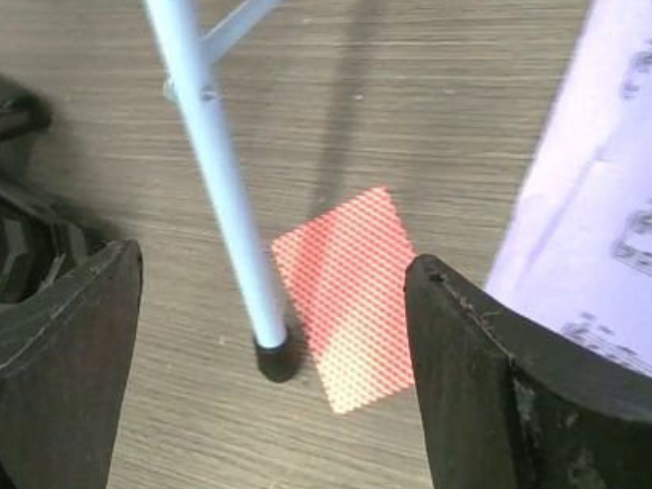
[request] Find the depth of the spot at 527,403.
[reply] 8.0 centimetres
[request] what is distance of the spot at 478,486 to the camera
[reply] 10.0 centimetres
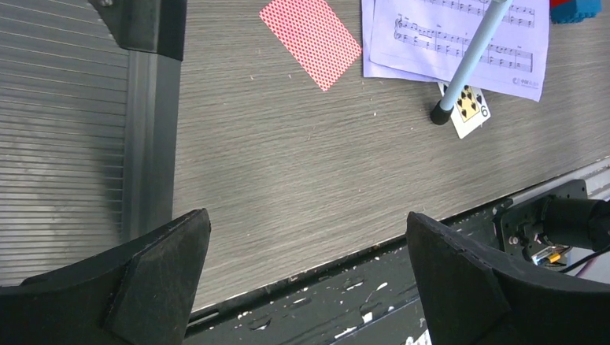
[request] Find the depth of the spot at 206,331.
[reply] 26.8 centimetres
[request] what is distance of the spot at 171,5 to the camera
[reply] 15.0 centimetres
